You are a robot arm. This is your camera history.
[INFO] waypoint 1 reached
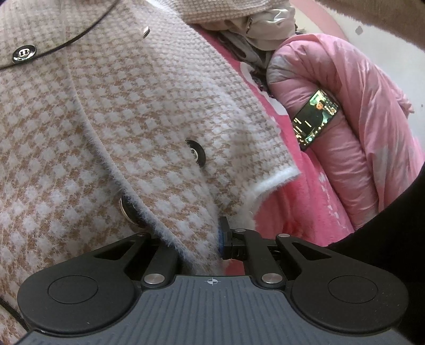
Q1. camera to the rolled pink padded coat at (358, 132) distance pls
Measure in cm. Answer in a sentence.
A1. The estimated depth of the rolled pink padded coat at (358, 132) from the camera is 42.0 cm.

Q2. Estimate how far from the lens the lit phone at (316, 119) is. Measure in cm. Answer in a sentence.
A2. The range from the camera to the lit phone at (316, 119) is 42.2 cm.

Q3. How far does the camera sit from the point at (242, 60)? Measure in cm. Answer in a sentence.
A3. From where the picture was taken, the point at (242, 60) is about 44.6 cm away.

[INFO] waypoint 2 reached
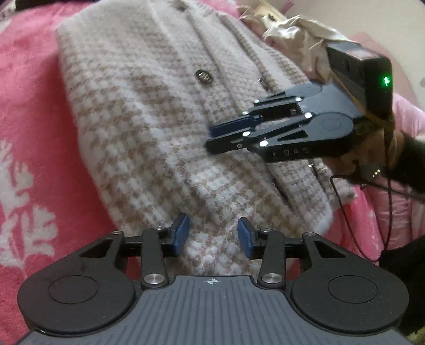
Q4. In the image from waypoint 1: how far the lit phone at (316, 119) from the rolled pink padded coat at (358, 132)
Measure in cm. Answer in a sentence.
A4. The vector from the lit phone at (316, 119) to the rolled pink padded coat at (358, 132) has a length of 14.0 cm.

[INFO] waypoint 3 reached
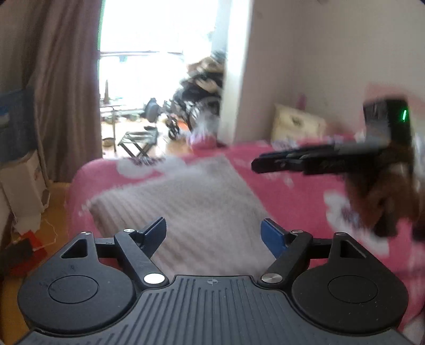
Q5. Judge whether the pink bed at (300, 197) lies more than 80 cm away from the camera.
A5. no

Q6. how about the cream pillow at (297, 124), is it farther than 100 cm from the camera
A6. yes

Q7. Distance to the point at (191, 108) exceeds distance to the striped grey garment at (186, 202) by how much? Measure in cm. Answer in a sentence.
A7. The point at (191, 108) is more remote from the camera than the striped grey garment at (186, 202) by 179.6 cm.

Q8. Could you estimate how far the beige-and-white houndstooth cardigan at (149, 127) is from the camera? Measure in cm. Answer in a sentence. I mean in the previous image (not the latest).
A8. The depth of the beige-and-white houndstooth cardigan at (149, 127) is 14.7 cm.

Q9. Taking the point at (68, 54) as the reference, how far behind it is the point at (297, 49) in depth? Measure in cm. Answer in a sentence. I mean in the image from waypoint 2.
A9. Seen from the camera, the point at (297, 49) lies further off than the point at (68, 54) by about 41.1 cm.

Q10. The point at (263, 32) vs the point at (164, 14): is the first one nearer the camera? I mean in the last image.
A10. yes

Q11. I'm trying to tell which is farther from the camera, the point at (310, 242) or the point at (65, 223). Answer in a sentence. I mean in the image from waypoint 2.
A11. Of the point at (310, 242) and the point at (65, 223), the camera is farther from the point at (65, 223).

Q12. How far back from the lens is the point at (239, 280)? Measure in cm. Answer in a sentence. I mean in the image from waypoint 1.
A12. The camera is separated from the point at (239, 280) by 6.2 cm.

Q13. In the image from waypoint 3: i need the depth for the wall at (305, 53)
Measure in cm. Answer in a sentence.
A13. The distance between the lens and the wall at (305, 53) is 168.6 cm.

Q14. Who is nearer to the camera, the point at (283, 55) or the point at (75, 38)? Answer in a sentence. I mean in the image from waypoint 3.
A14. Comparing the point at (283, 55) with the point at (75, 38), the nearer to the camera is the point at (75, 38).

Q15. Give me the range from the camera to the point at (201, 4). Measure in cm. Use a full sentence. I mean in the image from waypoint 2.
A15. The distance from the camera to the point at (201, 4) comes out to 40.0 cm.

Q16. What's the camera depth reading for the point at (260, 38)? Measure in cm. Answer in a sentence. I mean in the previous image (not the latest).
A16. Looking through the camera, the point at (260, 38) is about 56.8 cm away.

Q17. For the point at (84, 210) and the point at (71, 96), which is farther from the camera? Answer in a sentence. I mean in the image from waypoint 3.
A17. Of the point at (84, 210) and the point at (71, 96), the camera is farther from the point at (71, 96).

